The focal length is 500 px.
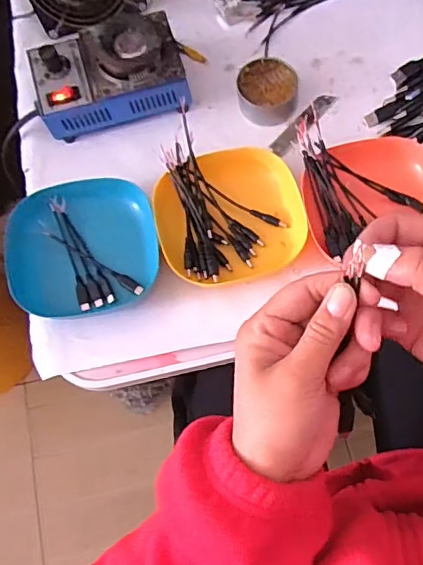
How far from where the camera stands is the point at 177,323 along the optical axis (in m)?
0.495

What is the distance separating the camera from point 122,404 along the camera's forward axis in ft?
3.165

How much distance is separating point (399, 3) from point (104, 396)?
78.1 centimetres

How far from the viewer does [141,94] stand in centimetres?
57.0

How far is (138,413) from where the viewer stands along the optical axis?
3.117 feet

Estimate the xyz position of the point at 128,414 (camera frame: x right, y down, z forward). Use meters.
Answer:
(-0.151, 0.257, 0.955)

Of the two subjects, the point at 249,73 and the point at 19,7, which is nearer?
the point at 249,73

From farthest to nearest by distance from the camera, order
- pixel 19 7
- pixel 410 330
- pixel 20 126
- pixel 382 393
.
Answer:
1. pixel 19 7
2. pixel 20 126
3. pixel 382 393
4. pixel 410 330

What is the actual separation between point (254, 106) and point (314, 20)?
142mm

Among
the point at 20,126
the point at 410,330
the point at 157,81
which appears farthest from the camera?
the point at 20,126

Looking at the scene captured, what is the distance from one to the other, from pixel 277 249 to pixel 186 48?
0.272 metres

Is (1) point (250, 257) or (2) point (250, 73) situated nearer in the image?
(1) point (250, 257)

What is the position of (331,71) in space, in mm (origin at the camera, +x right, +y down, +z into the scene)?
(140, -230, 588)

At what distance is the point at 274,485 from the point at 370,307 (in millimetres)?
112

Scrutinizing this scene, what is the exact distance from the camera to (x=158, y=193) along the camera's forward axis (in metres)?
0.521

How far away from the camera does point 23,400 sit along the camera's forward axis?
1033 mm

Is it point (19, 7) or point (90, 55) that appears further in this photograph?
point (19, 7)

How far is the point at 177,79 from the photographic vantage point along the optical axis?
56.5cm

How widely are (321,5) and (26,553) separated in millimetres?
1000

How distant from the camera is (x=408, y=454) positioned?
0.430 metres

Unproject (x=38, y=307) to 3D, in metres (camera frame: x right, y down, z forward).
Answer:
(-0.155, 0.029, 0.500)

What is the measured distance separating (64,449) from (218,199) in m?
0.678

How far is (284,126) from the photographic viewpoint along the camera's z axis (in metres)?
0.558
